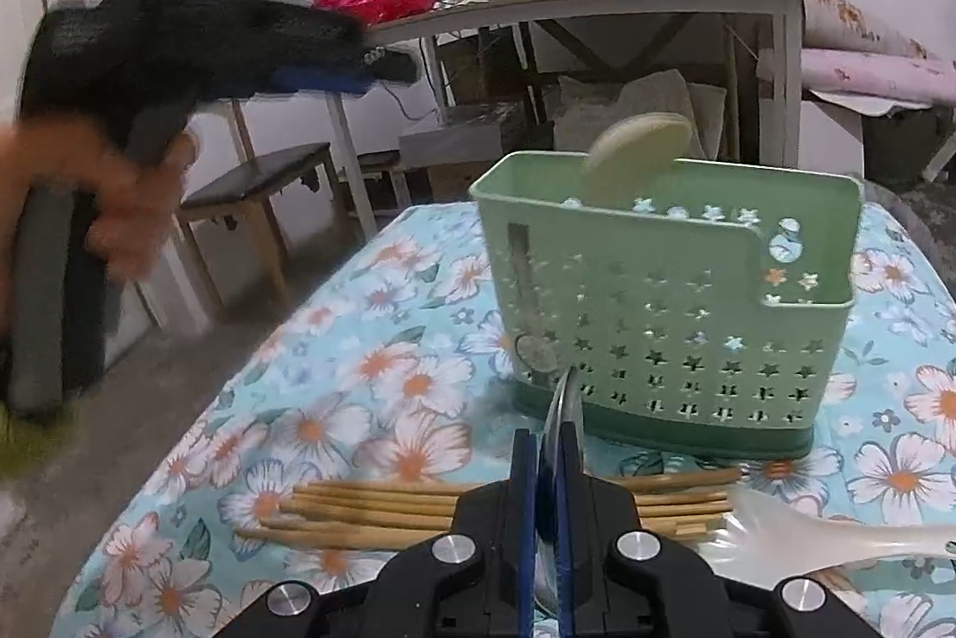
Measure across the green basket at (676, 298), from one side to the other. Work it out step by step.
Real size ≈ 15.2 cm
Opposite edges: (638, 444), (673, 161)
Size in pixels = √((673 - 638)² + (444 - 161)²) = 285 px
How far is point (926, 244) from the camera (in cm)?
118.8
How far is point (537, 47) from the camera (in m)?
2.032
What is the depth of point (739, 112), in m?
1.616
